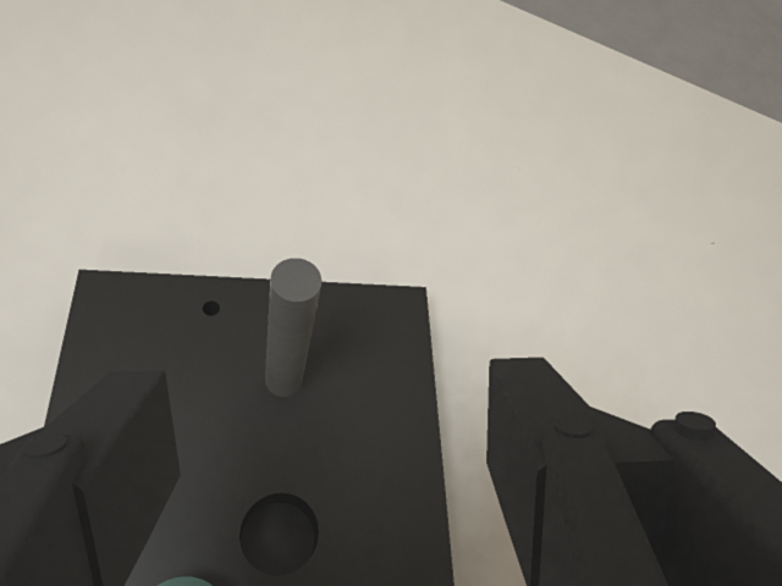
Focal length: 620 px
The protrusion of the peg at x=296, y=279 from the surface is 6.4 cm.
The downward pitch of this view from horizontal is 59°.
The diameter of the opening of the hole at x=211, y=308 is 0.6 cm.
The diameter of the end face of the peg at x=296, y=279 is 1.2 cm.
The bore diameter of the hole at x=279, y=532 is 2.2 cm.
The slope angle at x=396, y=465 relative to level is 0°.
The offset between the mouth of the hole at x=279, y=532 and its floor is 1.5 cm.
